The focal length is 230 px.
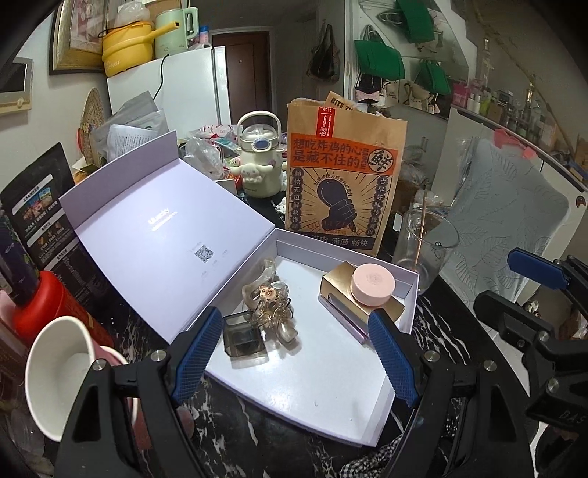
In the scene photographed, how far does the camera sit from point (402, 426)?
173mm

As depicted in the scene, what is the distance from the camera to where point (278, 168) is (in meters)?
0.461

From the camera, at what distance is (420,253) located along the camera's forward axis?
0.819ft

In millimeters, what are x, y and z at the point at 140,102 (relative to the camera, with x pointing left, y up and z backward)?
(341, 327, -336)

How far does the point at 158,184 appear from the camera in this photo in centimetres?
29.4

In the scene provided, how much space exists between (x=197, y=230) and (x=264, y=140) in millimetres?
244

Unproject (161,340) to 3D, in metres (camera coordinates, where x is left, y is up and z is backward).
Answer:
(0.182, -0.126, -0.255)

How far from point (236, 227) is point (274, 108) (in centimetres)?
373.6

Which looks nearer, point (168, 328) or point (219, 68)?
point (168, 328)

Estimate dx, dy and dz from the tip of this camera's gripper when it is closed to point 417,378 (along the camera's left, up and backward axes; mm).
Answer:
(-44, -11, 70)

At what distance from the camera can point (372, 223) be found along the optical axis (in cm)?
31.2

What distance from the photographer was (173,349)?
75mm

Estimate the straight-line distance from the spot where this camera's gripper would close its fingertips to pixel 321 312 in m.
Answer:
0.174

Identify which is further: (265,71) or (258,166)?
(265,71)

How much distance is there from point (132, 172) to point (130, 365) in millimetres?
317

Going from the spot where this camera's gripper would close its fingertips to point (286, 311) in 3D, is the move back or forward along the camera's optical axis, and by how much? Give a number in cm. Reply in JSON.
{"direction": "forward", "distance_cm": 12.4}

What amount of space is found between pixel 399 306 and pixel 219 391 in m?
0.230

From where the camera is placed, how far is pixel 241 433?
0.583 ft

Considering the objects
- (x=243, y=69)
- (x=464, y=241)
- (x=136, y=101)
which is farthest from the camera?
(x=243, y=69)

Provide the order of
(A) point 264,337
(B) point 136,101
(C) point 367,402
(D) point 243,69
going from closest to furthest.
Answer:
(C) point 367,402, (A) point 264,337, (B) point 136,101, (D) point 243,69

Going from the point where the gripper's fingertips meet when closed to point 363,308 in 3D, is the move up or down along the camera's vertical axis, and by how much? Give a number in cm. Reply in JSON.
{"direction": "down", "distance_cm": 3.1}

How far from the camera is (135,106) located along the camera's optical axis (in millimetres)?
337

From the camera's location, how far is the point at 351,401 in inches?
7.99

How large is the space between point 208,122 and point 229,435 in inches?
39.10

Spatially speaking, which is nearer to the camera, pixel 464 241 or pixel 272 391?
pixel 272 391

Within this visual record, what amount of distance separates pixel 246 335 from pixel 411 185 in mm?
1826

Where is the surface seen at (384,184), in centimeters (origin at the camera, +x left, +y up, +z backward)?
(-12.2, 8.6, -27.5)
